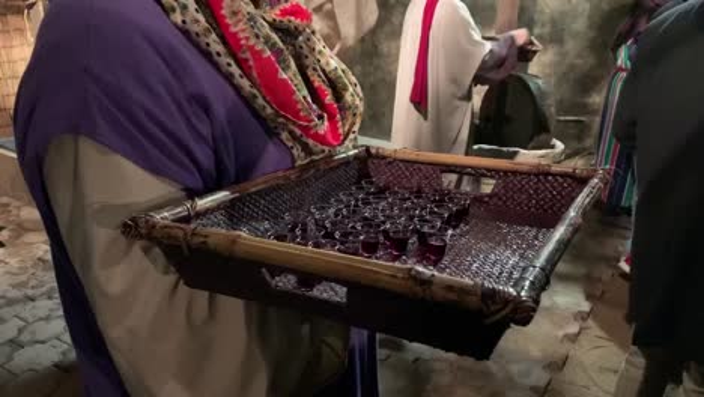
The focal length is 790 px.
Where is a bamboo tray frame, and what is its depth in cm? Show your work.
Position in the image: (366, 274)
Edge pixels: (122, 229), (546, 274)
Apparent size = √((546 − 122)² + (274 − 229)²) = 426 px
Physical size ≈ 40.1 cm
Distance from the camera = focal length × physical size / apparent size = 790 × 40.1 / 426 = 74.4 cm
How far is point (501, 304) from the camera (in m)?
0.678
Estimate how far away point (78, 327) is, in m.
0.973
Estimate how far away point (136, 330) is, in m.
0.882
